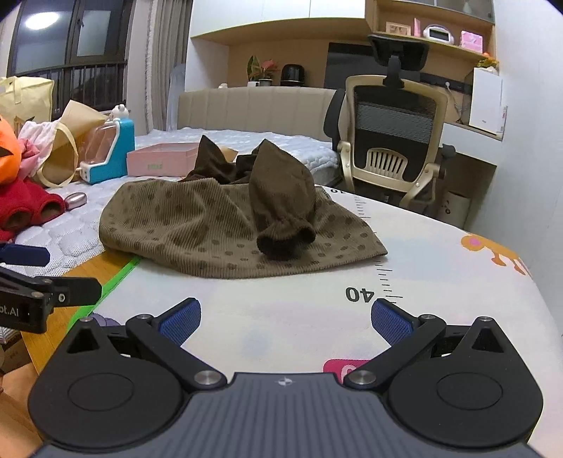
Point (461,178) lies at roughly 1.62 m from the camera.
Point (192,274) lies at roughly 0.28 m from the camera.
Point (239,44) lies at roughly 2.05 m from the camera.
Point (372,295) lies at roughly 0.27 m from the camera.
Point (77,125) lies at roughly 0.58 m from the camera.
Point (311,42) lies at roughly 1.77 m from the camera.
